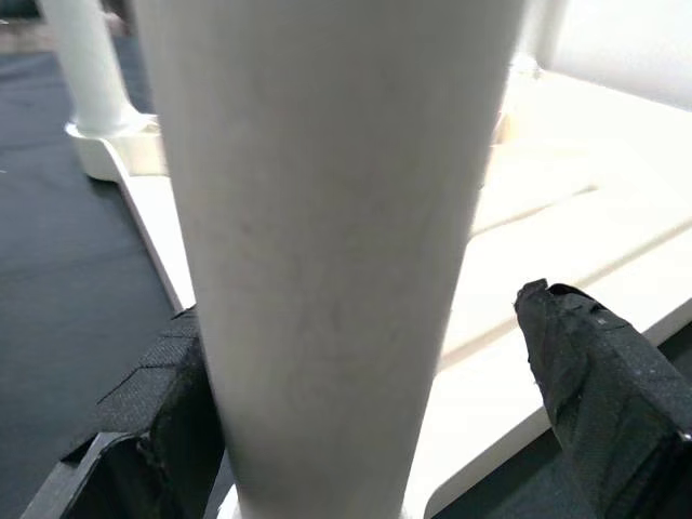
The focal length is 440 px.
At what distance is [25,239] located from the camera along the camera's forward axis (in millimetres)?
278

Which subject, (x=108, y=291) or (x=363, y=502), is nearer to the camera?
(x=363, y=502)

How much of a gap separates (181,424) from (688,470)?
0.068 m

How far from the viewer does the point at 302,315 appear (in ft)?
0.175

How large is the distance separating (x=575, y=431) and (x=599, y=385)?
0.036 ft

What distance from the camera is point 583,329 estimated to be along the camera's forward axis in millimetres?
76

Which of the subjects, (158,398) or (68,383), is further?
(68,383)

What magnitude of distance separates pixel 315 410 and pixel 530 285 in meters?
0.061

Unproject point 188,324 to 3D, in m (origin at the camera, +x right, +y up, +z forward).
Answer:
(-0.027, -0.013, 0.077)

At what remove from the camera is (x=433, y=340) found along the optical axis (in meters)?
0.063

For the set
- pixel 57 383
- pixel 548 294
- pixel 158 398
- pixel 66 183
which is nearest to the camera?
pixel 158 398

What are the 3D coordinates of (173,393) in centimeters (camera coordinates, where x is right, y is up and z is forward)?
(-2.5, -2.0, 6.4)

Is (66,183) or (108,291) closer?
(108,291)

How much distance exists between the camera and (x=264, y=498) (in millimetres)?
74

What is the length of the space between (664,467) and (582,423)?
0.014 metres

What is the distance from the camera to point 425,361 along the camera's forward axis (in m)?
0.064

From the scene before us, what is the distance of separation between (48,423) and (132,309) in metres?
0.066

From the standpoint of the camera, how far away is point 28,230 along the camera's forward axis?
0.938 feet

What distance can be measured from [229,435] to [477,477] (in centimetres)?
11.3

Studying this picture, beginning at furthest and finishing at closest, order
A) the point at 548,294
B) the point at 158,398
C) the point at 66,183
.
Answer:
the point at 66,183
the point at 548,294
the point at 158,398

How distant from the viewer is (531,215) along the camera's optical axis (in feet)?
0.992

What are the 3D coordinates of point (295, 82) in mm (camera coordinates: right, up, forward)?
(-5, 17, 43)

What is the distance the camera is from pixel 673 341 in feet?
0.711
